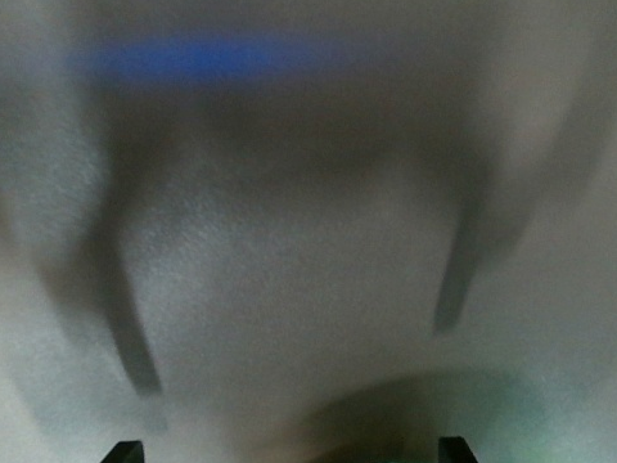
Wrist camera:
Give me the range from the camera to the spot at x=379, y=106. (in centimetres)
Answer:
roughly 10.9 centimetres
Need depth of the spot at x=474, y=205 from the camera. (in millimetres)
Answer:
roughly 130 millimetres
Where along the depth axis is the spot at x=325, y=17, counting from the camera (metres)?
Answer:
roughly 0.096 metres
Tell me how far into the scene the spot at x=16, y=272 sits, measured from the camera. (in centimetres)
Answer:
roughly 12.0 centimetres
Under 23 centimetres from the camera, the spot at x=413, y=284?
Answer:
yes
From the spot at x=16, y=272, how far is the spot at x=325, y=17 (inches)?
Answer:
roughly 3.6 inches
